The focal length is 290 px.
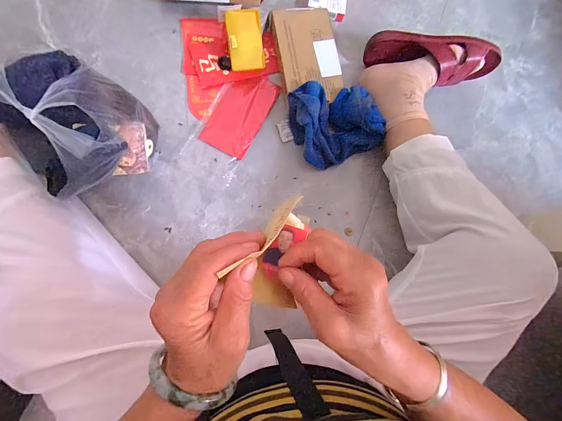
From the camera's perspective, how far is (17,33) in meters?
0.502

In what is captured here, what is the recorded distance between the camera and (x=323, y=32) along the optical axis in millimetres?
536

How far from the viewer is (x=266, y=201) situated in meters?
0.537

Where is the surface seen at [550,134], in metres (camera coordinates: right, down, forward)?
(0.567, -0.159, 0.604)

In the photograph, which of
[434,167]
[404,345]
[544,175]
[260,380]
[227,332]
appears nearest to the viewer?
[227,332]

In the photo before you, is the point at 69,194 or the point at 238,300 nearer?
the point at 238,300

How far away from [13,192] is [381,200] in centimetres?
59.0

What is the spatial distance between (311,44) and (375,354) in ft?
1.728

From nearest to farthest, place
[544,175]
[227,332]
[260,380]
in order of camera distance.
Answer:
[227,332]
[260,380]
[544,175]

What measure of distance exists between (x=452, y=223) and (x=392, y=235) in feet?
0.466

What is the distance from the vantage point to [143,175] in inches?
20.04

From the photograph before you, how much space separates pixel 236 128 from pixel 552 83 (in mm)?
669

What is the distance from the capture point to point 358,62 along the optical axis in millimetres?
589

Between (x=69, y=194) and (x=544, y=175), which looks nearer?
(x=69, y=194)

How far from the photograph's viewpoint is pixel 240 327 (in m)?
0.201

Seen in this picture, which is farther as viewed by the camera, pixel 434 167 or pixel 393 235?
pixel 393 235

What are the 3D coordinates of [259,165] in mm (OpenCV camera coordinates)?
(-39, -85, 537)

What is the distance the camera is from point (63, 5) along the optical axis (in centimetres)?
52.4

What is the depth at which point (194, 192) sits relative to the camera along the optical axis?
52.0cm

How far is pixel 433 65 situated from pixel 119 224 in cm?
62.0

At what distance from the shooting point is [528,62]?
611 millimetres

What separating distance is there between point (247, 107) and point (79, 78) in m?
0.264

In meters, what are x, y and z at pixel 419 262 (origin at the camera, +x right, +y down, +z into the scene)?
(0.207, 0.078, 0.430)
